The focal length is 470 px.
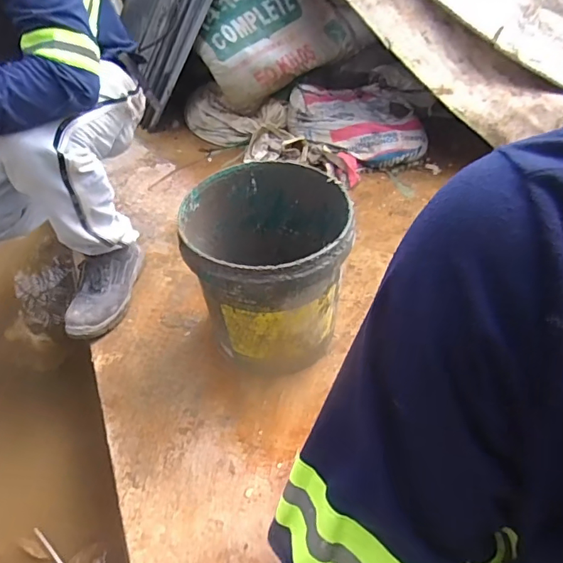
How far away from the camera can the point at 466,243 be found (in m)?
0.19

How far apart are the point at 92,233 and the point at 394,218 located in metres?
0.76

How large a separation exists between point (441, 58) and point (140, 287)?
1082 millimetres

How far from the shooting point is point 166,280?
113.4cm

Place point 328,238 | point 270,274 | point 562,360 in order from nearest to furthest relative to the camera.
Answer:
point 562,360, point 270,274, point 328,238

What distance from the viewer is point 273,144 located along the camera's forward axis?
1481 mm

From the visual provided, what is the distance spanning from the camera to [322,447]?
0.960 feet

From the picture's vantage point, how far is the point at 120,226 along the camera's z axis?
98.9 cm

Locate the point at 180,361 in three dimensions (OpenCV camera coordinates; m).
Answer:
(-0.207, 0.162, 0.975)

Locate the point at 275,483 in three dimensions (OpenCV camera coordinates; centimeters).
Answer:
(-1.0, 33.1, 79.8)

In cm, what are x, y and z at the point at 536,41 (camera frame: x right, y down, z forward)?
(80.1, -75.5, 148.0)

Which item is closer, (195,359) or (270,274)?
(270,274)

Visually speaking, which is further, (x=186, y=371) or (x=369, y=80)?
(x=369, y=80)

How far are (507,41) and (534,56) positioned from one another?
0.307ft

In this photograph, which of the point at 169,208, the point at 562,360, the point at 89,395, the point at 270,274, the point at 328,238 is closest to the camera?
the point at 562,360

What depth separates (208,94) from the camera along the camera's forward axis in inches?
62.30

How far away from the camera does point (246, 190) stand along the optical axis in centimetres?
93.2

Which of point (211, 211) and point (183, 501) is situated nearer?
point (183, 501)

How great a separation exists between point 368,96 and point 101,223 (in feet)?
3.33

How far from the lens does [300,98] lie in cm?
148.6

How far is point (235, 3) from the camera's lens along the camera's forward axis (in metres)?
1.43

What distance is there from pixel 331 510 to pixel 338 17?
64.38 inches

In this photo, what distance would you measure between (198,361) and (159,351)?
8.9 centimetres
